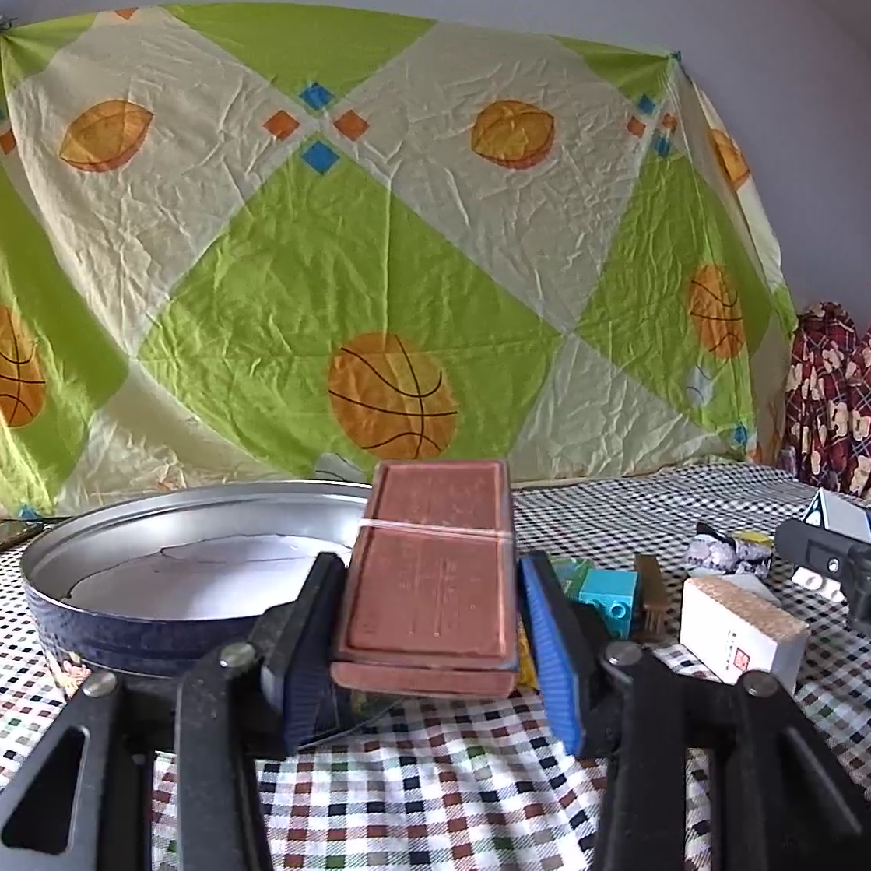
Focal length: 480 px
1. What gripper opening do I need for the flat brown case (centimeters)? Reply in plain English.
The flat brown case measures 4.1 centimeters across.
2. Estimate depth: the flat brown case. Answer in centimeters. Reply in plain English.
The distance between the lens and the flat brown case is 11.5 centimeters.
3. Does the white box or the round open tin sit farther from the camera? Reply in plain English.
Of the white box and the round open tin, the one farther from the camera is the round open tin.
